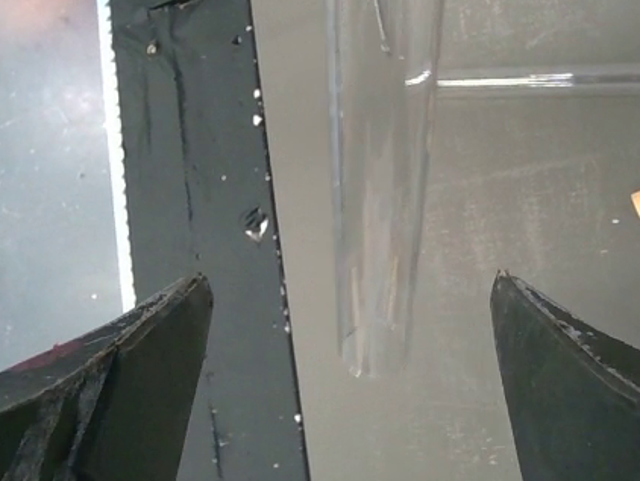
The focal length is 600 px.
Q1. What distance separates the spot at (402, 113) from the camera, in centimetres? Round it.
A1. 33 cm.

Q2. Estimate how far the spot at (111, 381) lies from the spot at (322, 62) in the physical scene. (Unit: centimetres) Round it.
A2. 30 cm.

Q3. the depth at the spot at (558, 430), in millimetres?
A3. 100 mm.

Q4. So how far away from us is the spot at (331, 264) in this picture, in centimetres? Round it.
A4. 36 cm.

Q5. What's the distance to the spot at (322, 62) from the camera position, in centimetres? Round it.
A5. 36 cm.

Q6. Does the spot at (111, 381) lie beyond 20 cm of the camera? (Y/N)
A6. N.

